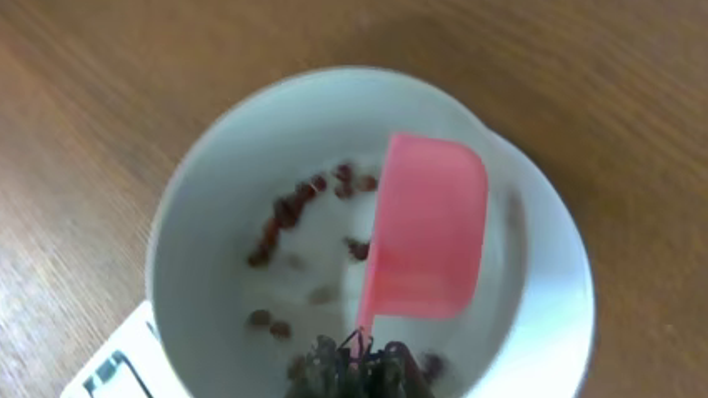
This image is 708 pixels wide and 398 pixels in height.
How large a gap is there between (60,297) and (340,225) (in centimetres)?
16.9

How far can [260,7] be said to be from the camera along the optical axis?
1.057ft

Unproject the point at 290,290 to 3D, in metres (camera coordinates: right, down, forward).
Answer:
(-0.024, 0.035, 0.208)

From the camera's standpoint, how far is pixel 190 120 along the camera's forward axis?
0.30 m

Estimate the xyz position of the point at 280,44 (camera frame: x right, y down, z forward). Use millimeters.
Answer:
(-42, -89, 308)

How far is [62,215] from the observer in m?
0.30

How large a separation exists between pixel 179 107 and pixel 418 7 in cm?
14.7

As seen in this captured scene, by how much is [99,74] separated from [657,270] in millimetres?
325

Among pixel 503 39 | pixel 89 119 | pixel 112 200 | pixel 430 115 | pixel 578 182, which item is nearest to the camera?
pixel 430 115

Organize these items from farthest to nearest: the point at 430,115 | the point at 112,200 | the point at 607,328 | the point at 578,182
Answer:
the point at 112,200 → the point at 578,182 → the point at 607,328 → the point at 430,115

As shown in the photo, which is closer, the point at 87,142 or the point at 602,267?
the point at 602,267

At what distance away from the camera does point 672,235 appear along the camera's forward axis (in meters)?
0.22

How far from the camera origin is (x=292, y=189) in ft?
0.72

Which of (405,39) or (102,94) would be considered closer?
(405,39)

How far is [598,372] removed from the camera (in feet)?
0.69

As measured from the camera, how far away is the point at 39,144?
1.080ft

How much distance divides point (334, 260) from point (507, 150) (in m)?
0.08

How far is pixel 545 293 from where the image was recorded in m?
0.19

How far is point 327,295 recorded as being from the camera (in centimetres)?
20.5

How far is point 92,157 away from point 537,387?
10.43 inches

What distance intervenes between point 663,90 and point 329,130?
6.23 inches

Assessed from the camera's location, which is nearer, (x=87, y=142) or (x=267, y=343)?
(x=267, y=343)

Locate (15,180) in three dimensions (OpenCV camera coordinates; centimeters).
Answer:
(-19.9, -1.1, 32.3)
